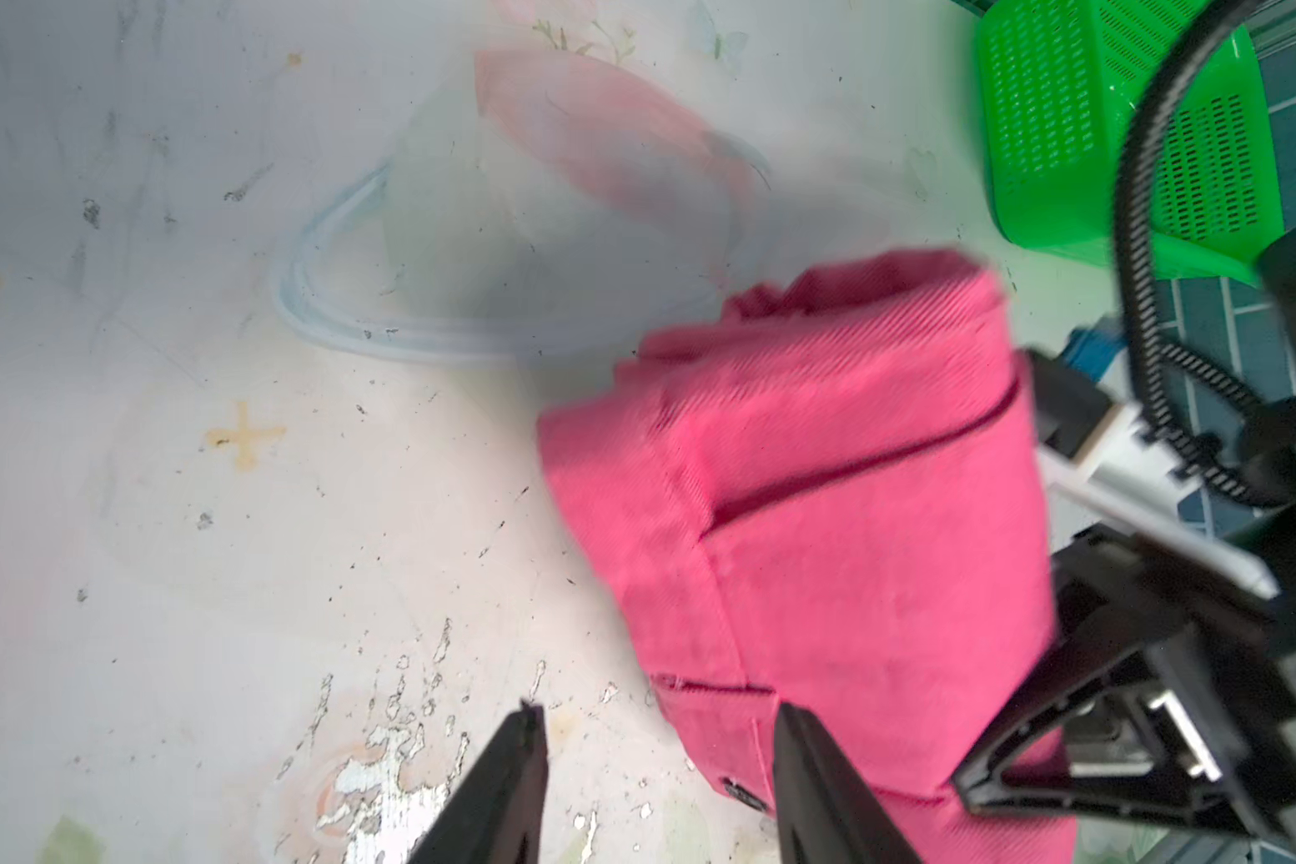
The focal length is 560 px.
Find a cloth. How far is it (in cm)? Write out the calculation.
Position in the image: (795, 483)
Endpoints: (619, 603), (1047, 547)
Size in the image = √((1047 - 619)² + (603 - 547)²) = 432 px
Actual size ≈ 12.2 cm
Depth = focal length × actual size / size in the image = 560 × 12.2 / 432 = 15.8 cm
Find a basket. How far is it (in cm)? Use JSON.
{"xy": [1078, 35], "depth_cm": 41.0}
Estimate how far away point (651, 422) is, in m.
0.143
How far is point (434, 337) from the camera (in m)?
0.246
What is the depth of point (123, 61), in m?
0.204
